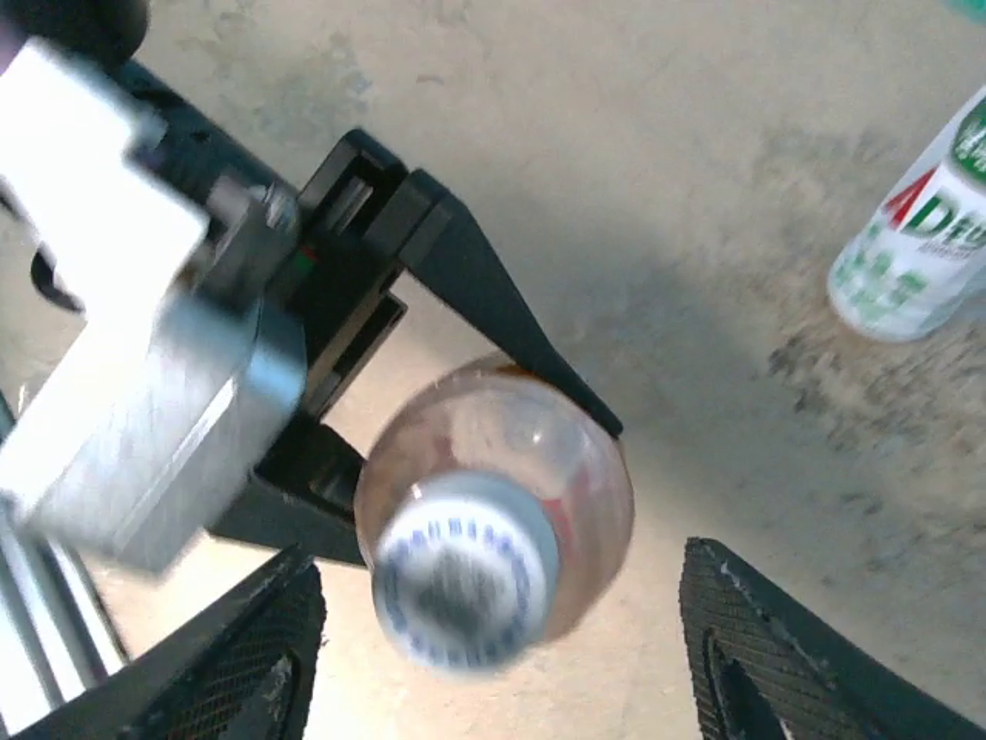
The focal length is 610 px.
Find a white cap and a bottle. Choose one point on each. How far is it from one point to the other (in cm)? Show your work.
White cap: at (467, 554), depth ~ 9.4 cm
Bottle: at (495, 494), depth ~ 9.9 cm
Difference across the image ~ 0.9 cm
Depth difference = 9.9 - 9.4 = 0.5 cm
Total distance = sqrt(difference across the image**2 + depth difference**2) = sqrt(0.9**2 + 0.5**2) = 1.0 cm
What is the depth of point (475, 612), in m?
0.094
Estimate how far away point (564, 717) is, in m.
0.293
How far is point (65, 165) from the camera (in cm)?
8.0
